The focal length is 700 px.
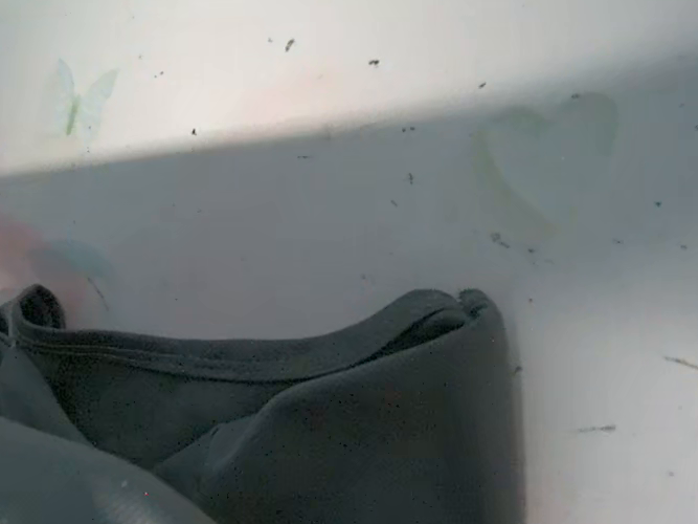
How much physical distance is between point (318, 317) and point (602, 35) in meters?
0.11

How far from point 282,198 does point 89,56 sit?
0.12 m

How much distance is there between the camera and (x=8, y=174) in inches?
12.09

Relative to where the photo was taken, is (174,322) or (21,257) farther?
(21,257)

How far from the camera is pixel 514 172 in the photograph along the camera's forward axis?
0.680 ft

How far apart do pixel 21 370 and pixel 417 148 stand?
0.16m

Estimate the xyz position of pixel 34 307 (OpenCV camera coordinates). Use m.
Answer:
(-0.128, 0.018, 0.273)

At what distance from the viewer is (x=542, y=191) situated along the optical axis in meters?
0.20

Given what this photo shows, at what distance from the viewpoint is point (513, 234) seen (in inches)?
8.04

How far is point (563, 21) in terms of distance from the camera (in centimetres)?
20.8

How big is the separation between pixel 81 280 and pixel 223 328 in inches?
2.95

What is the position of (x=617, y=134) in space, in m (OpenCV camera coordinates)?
(0.069, -0.031, 0.197)

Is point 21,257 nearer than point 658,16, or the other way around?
point 658,16

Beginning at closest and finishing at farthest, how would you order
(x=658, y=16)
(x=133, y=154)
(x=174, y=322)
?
(x=658, y=16)
(x=174, y=322)
(x=133, y=154)

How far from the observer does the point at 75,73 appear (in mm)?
297

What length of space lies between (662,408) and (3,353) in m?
0.22

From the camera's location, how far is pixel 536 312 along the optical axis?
19.8 centimetres

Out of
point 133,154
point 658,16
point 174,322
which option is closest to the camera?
point 658,16

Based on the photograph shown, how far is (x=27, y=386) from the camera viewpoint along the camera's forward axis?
0.25m

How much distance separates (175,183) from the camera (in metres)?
0.26

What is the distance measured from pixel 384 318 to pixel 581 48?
0.09m

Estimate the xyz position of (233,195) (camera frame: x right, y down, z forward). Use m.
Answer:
(-0.042, -0.022, 0.249)

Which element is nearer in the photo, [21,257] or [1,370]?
[1,370]
